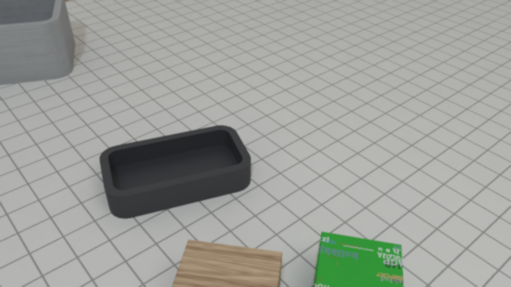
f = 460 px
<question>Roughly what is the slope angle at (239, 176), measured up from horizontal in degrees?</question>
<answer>90</answer>
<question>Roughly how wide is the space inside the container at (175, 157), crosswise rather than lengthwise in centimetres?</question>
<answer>5.3</answer>
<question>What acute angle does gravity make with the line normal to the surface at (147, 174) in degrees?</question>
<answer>0</answer>
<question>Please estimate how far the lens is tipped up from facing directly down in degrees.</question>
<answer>52</answer>
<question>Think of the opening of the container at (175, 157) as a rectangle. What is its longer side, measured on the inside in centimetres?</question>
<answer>11.0</answer>
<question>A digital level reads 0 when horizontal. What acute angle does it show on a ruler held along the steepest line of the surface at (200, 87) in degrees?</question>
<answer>0</answer>
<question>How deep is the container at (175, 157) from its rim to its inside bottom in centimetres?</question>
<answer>1.8</answer>
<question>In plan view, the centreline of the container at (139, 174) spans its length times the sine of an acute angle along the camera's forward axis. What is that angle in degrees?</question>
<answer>20</answer>
